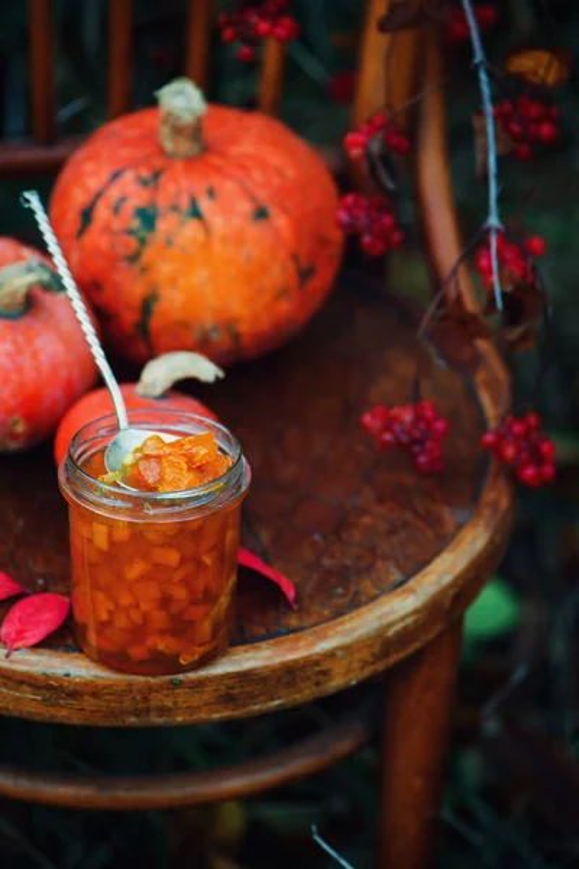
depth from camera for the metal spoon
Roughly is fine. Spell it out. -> Seventy-one centimetres.
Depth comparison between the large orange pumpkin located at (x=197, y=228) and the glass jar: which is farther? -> The large orange pumpkin.
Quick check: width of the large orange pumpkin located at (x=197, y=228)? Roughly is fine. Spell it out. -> Sixteen centimetres.
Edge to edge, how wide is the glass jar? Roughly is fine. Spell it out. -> Seven centimetres.
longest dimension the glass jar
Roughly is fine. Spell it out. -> Eleven centimetres.
